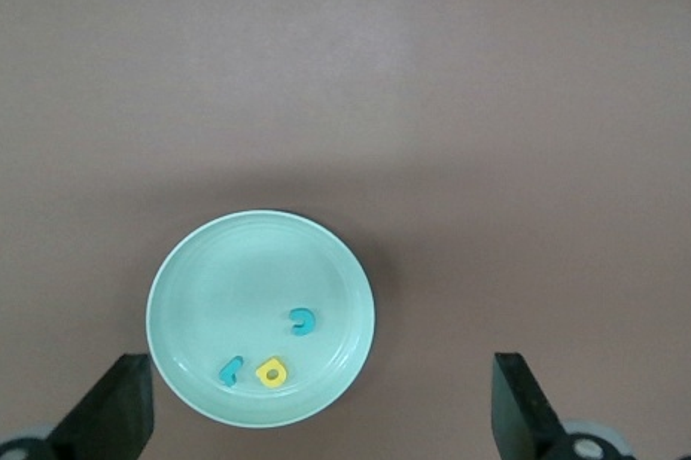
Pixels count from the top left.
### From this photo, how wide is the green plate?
About 19.6 cm.

